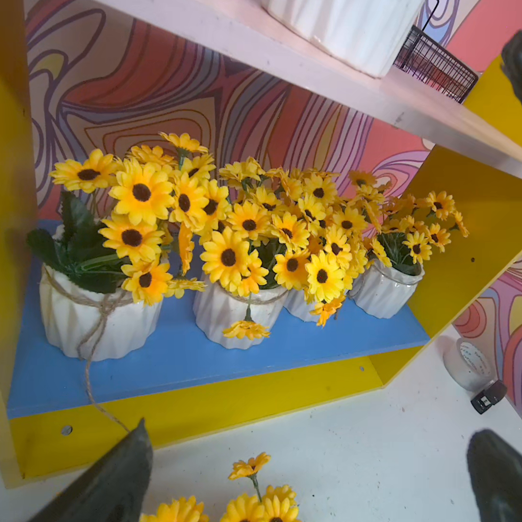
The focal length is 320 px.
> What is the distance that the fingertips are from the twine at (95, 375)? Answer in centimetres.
Roughly 24.5 centimetres.
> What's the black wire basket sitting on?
It's on the pale pink upper shelf.
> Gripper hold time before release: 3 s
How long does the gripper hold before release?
The gripper holds for 3 s before release.
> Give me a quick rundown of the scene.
A brightly painted shelf unit with a blue and yellow lower compartment holds a row of white pots filled with yellow daisy-like flowers. Above it is a pale shelf with another white pot and a black wire basket, and swirly patterned panels show behind. More yellow flowers and a roll of tape are on the white surface in front.
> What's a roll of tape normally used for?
Sticking or sealing things together
